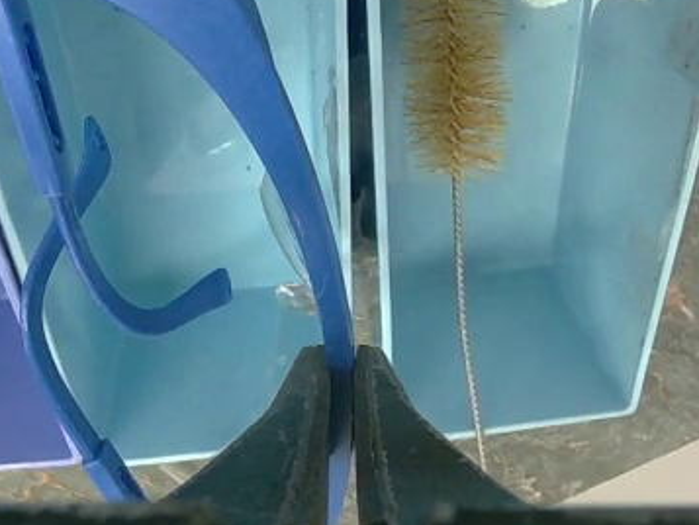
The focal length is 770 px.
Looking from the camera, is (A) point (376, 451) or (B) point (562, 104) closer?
(A) point (376, 451)

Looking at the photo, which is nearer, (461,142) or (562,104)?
(461,142)

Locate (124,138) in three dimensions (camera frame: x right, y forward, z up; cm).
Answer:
(-6.6, 22.3, 3.6)

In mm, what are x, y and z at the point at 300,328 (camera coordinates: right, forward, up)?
(-16, 246, -21)

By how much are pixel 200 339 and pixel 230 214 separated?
41 millimetres

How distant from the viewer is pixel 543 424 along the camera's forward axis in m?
0.221

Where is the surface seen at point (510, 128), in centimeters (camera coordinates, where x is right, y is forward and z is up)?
(5.0, 23.9, 4.2)

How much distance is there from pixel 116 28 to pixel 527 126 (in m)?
0.125

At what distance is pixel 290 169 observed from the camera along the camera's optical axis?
4.30 inches

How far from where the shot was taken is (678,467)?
0.380 meters

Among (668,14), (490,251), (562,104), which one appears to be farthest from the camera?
(490,251)

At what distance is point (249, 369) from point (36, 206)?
87mm

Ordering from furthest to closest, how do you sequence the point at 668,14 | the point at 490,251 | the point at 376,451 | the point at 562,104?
the point at 490,251 > the point at 562,104 > the point at 668,14 > the point at 376,451

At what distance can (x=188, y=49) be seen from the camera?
4.05 inches

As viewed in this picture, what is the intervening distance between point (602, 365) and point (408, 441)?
0.514 feet

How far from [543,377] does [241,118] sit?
15.5 centimetres

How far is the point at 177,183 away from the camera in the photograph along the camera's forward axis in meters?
0.236

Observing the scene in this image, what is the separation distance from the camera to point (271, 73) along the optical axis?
102 mm

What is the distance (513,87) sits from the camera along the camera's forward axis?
0.755ft

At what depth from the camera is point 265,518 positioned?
7.0 centimetres

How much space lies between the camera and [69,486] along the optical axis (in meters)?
0.329

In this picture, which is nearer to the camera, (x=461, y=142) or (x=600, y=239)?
(x=461, y=142)

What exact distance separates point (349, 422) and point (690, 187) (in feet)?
0.374
